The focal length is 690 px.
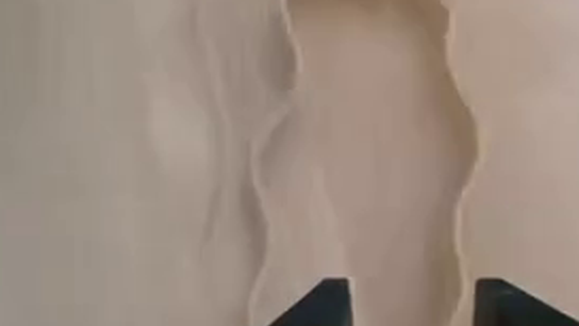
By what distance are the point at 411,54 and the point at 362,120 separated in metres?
0.030

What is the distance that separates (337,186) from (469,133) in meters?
0.049

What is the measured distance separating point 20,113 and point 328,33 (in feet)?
0.319

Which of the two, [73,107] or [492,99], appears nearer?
[73,107]

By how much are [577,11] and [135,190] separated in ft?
0.565

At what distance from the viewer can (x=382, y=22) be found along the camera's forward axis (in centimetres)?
23.2

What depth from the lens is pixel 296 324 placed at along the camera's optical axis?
0.085 m

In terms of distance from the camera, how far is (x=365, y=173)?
213mm

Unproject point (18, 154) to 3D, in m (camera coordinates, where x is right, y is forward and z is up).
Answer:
(-0.075, 0.197, 0.002)

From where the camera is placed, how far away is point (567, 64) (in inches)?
9.49

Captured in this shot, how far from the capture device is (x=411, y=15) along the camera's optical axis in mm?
233

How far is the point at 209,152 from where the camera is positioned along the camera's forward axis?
0.207 meters

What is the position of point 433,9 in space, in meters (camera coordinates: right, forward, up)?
(0.049, 0.231, 0.051)

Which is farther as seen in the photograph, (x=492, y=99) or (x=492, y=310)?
(x=492, y=99)

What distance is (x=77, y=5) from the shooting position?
0.216 meters

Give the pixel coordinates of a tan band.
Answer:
(371,184)

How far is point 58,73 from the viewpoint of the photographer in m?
0.207

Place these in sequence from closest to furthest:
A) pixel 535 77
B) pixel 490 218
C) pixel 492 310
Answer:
pixel 492 310 → pixel 490 218 → pixel 535 77
